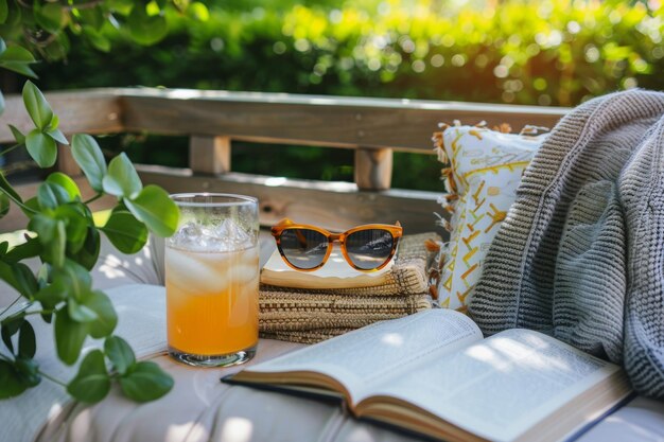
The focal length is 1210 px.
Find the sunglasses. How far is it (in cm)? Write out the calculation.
Pixel: (351, 242)
Edges: (277, 244), (396, 246)
Apparent size = √((396 - 277)² + (246 - 244)²) = 119 px
Actual size ≈ 13.1 cm
Depth = focal length · actual size / apparent size = 1210 · 13.1 / 119 = 133.2 cm
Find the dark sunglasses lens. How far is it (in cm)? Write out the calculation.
Pixel: (369, 248)
Edges: (346, 252), (394, 241)
Apparent size = √((394 - 346)² + (252 - 241)²) = 49 px
Actual size ≈ 5.4 cm
Depth = focal length · actual size / apparent size = 1210 · 5.4 / 49 = 133.3 cm
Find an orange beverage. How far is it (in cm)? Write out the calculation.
Pixel: (212, 280)
Edges: (210, 365), (216, 193)
Apparent size = √((216 - 210)² + (365 - 193)²) = 172 px
Actual size ≈ 17.1 cm
Depth = focal length · actual size / apparent size = 1210 · 17.1 / 172 = 120.3 cm
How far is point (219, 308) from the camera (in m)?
1.196
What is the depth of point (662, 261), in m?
1.237
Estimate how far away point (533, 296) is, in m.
1.352
